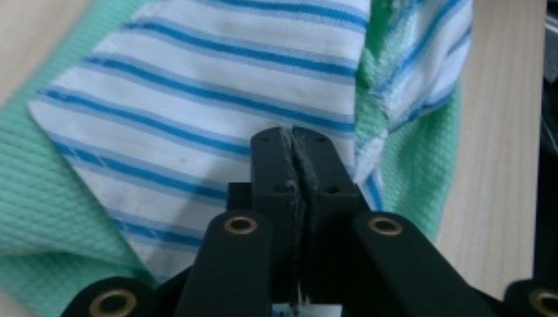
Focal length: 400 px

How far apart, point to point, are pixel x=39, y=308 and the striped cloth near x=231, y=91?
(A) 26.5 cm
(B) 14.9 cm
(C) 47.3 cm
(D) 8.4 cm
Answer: (D) 8.4 cm
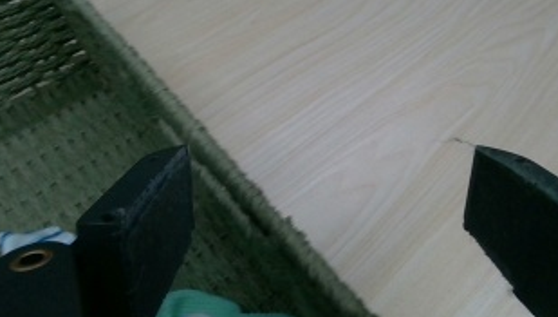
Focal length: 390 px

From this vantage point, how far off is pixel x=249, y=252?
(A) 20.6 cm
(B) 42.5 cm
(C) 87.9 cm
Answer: (A) 20.6 cm
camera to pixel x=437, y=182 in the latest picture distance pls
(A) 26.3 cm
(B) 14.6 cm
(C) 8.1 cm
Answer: (A) 26.3 cm
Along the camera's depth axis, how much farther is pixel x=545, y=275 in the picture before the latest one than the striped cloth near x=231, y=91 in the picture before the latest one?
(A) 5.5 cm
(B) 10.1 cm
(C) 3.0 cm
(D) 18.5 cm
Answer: (B) 10.1 cm
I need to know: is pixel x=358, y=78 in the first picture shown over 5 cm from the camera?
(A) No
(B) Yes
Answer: (B) Yes
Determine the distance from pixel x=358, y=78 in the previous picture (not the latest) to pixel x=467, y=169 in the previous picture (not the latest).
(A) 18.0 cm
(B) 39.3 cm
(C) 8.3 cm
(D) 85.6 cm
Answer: (C) 8.3 cm
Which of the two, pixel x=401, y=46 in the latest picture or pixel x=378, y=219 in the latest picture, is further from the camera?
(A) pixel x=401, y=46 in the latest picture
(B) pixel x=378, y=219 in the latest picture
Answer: (A) pixel x=401, y=46 in the latest picture
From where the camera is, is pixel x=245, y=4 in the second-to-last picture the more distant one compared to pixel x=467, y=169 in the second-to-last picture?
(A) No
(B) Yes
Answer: (A) No
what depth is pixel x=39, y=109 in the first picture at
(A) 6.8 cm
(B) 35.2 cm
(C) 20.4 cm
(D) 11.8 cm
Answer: (D) 11.8 cm
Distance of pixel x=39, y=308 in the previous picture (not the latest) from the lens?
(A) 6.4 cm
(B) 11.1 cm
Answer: (B) 11.1 cm
